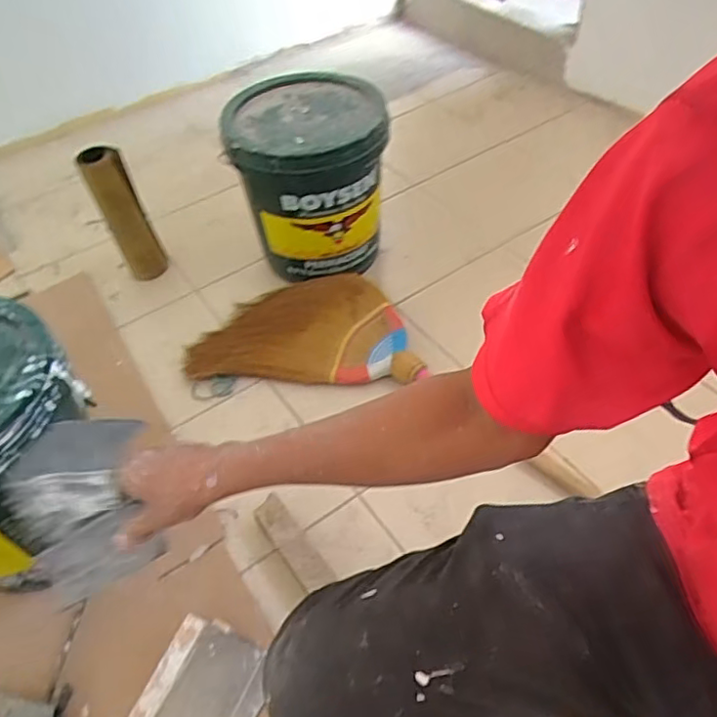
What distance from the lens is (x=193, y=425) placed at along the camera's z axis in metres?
1.092

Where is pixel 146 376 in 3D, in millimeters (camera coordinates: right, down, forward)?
(-416, 35, 1169)

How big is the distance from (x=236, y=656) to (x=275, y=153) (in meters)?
0.810

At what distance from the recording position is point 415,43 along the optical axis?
6.788 feet

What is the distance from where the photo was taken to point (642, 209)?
26.6 cm

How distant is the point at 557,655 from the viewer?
1.500 ft

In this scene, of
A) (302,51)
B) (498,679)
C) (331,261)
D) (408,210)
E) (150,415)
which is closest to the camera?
(498,679)

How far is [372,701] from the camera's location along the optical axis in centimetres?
43.7

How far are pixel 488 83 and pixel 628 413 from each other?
1721mm

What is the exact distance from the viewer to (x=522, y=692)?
17.84 inches

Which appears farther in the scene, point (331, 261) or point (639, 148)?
point (331, 261)

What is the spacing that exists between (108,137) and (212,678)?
2169 millimetres

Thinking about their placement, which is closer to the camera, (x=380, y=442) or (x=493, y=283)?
(x=380, y=442)

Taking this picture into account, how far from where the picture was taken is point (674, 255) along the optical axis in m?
0.268

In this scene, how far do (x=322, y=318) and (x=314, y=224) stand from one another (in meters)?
0.184

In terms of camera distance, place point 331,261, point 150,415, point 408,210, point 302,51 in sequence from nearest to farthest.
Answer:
point 150,415, point 331,261, point 408,210, point 302,51

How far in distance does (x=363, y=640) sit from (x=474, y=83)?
179.4 cm

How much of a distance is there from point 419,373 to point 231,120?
0.618m

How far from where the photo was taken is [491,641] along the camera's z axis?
0.459 m

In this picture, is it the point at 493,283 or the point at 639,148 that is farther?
the point at 493,283

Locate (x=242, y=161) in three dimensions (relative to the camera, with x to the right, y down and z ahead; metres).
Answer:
(-0.211, -0.360, 1.089)

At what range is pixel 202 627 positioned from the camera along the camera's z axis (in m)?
0.809

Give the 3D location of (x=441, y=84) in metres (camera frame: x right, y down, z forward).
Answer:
(0.258, -0.856, 1.863)
